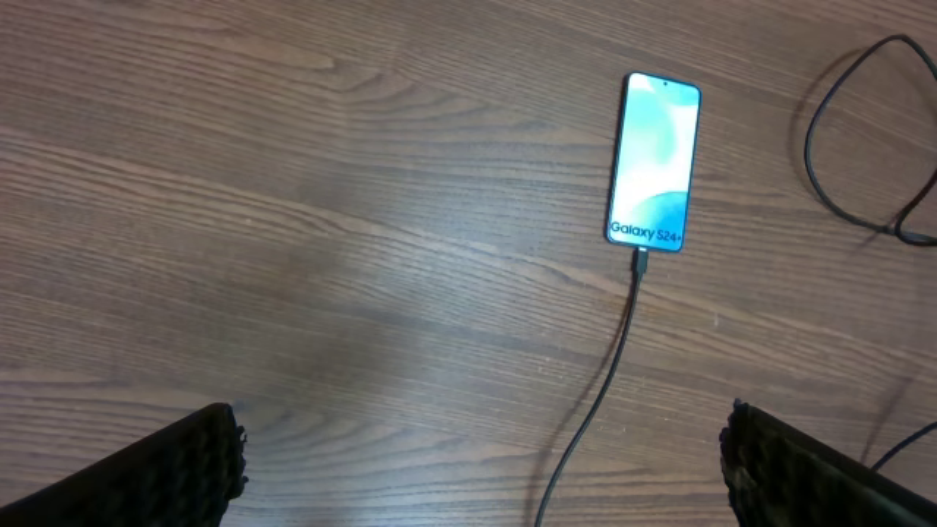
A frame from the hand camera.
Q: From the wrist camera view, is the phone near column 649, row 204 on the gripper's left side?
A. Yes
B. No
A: B
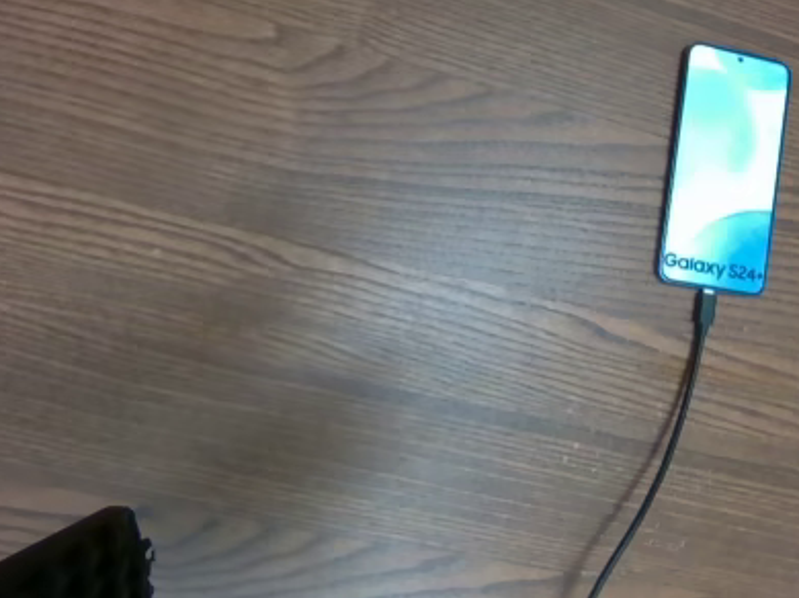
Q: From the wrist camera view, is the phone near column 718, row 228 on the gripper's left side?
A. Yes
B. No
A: B
